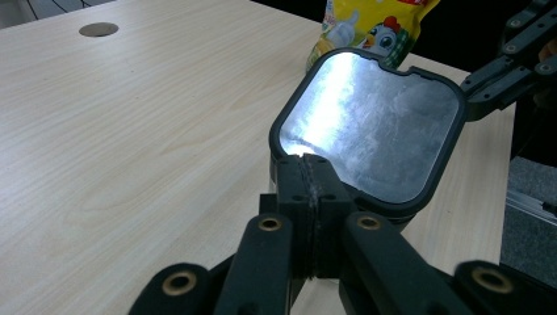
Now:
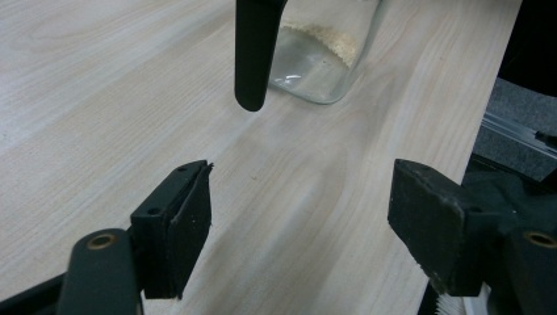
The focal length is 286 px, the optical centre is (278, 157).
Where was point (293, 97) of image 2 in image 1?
hidden
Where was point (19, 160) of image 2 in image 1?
out of view
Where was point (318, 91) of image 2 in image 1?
hidden
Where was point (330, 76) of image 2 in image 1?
hidden
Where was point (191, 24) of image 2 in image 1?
[221, 185]
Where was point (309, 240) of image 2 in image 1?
out of view
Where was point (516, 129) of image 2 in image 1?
[522, 199]
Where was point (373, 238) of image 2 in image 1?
out of view
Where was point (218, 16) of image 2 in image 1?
[245, 174]
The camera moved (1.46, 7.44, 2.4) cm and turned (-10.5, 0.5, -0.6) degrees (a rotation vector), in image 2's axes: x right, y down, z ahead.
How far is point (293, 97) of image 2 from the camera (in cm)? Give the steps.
In image 1: hidden, so can't triangulate
Depth ≈ 17.1 cm
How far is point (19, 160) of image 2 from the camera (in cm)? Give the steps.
In image 1: out of view, so can't triangulate
Depth ≈ 13.2 cm
